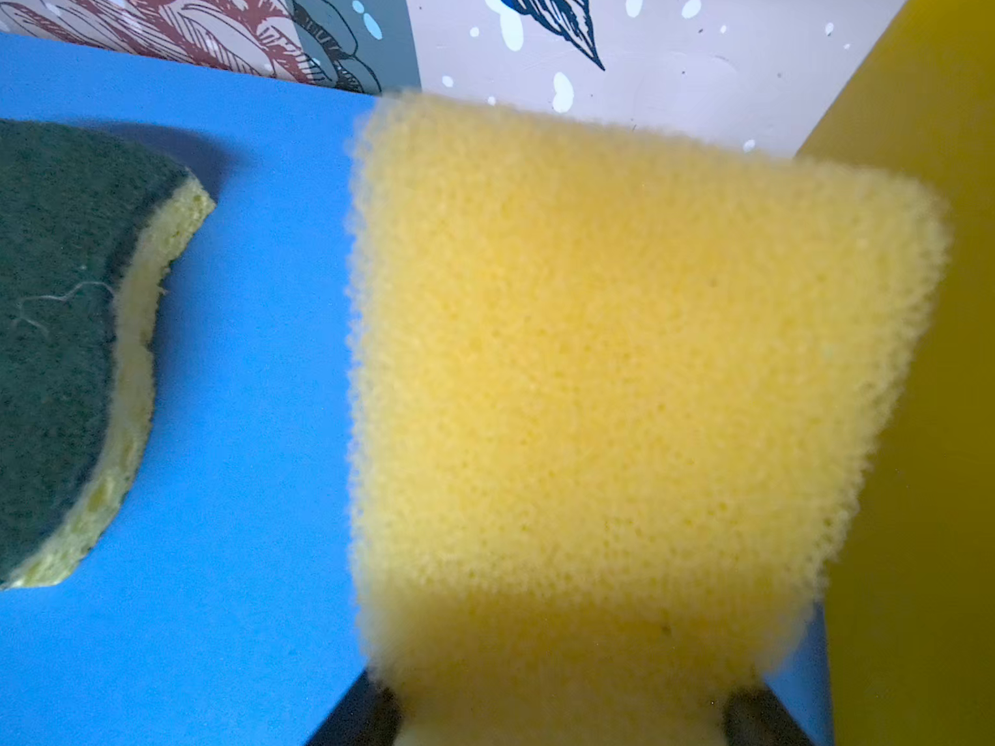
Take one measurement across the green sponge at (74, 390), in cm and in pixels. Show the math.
Actual span: about 11.2 cm
Endpoints: (74, 128), (74, 567)
Apparent span = 567 - 128 = 439 px
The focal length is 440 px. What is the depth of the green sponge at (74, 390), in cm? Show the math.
Distance from the camera = focal length * actual span / apparent span = 440 * 11.2 / 439 = 11.2 cm
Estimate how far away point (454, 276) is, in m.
0.052
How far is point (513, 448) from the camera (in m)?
0.056
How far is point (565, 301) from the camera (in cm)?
5.2
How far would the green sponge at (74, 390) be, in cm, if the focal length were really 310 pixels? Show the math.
Distance from the camera = focal length * actual span / apparent span = 310 * 11.2 / 439 = 7.9 cm
